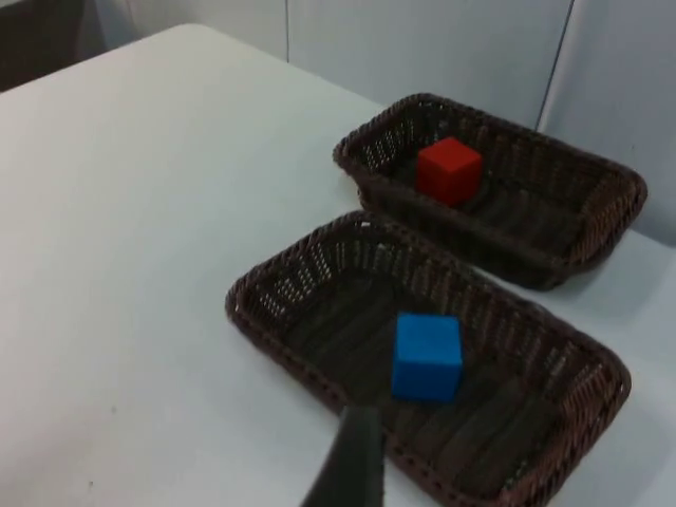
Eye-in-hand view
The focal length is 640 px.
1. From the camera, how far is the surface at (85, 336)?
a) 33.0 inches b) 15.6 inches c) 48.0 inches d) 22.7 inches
d)
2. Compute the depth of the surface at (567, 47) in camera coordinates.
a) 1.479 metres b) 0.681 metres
b)
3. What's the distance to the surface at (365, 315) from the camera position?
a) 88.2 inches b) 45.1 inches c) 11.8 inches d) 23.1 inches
d)
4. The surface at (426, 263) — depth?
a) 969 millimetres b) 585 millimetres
b)
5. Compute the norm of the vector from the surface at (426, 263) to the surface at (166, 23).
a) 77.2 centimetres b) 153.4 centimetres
a)
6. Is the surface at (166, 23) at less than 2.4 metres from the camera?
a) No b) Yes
b)
